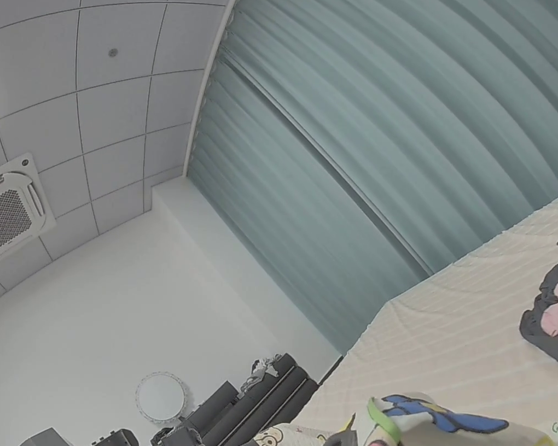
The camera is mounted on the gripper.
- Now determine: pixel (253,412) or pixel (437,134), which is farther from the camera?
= pixel (253,412)
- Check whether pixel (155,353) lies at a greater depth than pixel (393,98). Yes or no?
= yes
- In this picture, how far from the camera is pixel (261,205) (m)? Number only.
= 2.80
